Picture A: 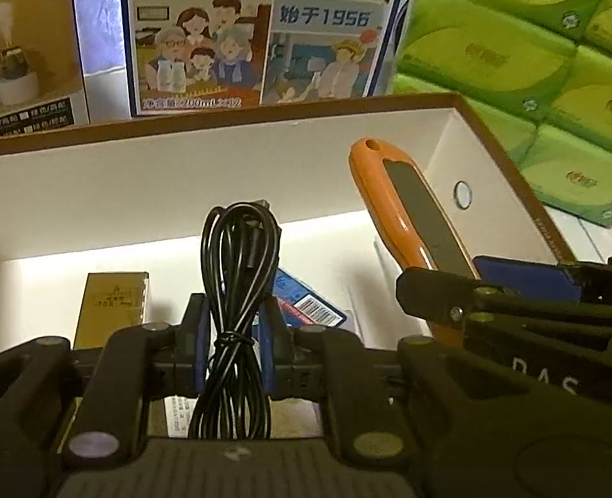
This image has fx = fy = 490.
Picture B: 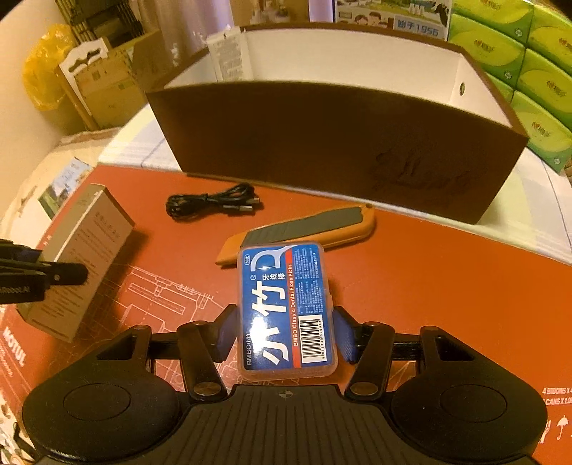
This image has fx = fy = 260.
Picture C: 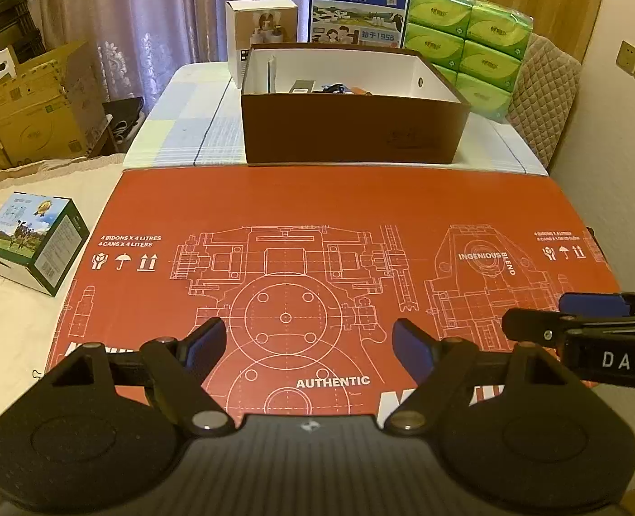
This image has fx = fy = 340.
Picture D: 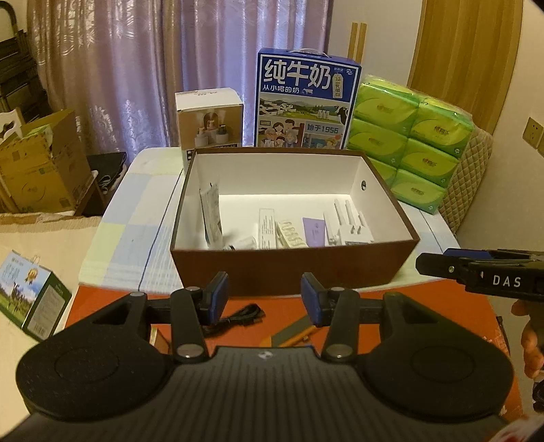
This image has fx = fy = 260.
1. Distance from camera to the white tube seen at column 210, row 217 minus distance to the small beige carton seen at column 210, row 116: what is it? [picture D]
-8.5 cm
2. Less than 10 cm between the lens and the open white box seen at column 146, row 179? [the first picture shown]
no
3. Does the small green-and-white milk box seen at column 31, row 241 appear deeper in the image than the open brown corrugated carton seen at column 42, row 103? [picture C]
no
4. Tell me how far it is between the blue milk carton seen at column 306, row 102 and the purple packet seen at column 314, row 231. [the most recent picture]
29.2 cm
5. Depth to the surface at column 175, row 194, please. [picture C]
44.4 cm
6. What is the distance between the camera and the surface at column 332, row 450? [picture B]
3.9 cm
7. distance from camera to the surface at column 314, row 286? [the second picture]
13.7 cm
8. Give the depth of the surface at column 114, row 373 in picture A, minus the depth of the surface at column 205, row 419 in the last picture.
4.3 cm
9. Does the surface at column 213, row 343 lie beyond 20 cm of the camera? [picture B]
no
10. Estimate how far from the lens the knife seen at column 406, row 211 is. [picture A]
19.3 cm
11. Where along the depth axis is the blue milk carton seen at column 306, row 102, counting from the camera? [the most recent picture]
52.6 cm
